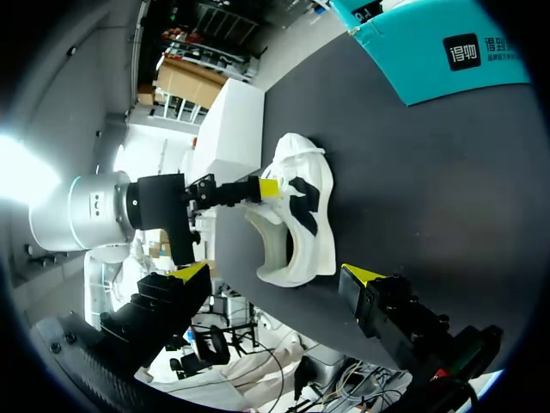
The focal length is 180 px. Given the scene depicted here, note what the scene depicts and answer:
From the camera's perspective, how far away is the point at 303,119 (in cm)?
39.0

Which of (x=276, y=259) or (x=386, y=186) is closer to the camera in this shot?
(x=386, y=186)

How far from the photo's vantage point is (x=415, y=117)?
7.28 inches

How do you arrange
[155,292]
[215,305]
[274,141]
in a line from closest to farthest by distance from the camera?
[155,292] → [274,141] → [215,305]

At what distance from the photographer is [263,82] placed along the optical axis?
2.370 m

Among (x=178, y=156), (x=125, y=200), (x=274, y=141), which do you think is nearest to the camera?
(x=125, y=200)

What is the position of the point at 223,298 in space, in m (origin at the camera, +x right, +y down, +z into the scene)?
(-0.578, 1.030, 1.730)

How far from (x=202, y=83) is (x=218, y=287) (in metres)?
3.281

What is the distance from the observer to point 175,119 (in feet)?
13.217

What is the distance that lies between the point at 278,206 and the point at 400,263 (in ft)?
0.637

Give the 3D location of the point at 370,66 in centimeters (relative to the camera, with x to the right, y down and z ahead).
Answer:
(18.2, -26.2, 24.0)

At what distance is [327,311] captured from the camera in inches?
10.93

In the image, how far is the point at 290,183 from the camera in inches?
11.52

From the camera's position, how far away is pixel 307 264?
0.258 m

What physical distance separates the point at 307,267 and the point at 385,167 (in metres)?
0.189

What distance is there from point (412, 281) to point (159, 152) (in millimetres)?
5074

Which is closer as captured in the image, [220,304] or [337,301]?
[337,301]

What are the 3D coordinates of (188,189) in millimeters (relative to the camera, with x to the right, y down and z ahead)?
(-101, -16, 192)

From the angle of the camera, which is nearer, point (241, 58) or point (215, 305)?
point (215, 305)

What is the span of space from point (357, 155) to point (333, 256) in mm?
172

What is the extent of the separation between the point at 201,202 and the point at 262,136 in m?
0.394

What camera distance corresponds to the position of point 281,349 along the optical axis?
44.28 inches

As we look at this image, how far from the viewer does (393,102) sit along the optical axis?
213mm
